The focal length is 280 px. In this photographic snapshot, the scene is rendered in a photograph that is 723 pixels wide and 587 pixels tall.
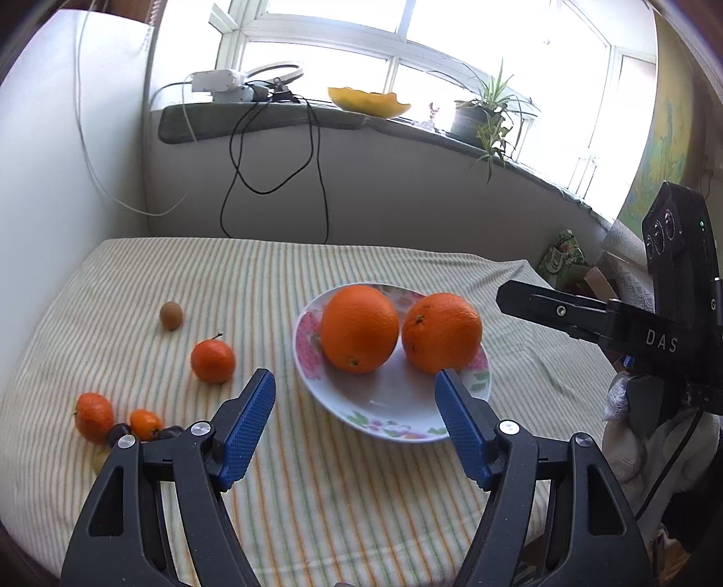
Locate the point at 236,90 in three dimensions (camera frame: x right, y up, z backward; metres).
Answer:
(-0.236, 0.412, -0.393)

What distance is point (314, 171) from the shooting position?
0.501 meters

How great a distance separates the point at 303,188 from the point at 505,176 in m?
0.495

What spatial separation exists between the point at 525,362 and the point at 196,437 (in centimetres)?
33.2

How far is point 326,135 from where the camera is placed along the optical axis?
460 mm

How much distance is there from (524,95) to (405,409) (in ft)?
5.743

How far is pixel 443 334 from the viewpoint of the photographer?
211 mm

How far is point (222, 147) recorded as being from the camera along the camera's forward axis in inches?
16.58

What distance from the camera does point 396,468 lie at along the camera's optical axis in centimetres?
17.2

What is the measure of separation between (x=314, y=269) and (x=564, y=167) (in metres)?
2.000

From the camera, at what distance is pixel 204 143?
0.406m

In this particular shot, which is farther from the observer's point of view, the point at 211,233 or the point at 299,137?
the point at 211,233

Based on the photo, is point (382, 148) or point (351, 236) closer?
point (382, 148)

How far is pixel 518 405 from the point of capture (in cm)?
23.1

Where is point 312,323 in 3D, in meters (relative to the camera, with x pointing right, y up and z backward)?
(-0.037, -0.020, -0.233)

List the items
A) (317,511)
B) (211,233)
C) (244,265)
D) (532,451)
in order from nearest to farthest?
(532,451)
(317,511)
(244,265)
(211,233)

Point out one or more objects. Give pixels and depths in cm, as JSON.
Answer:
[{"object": "mandarin", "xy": [212, 361], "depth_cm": 18.1}, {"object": "kiwi", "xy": [170, 314], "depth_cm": 21.7}, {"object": "small orange fruit", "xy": [146, 423], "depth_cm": 13.3}, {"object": "potted plant", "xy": [483, 113], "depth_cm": 44.9}, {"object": "windowsill", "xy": [280, 120], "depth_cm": 41.9}, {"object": "yellow bowl", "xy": [368, 103], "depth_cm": 45.3}]

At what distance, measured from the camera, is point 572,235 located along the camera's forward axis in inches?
27.22
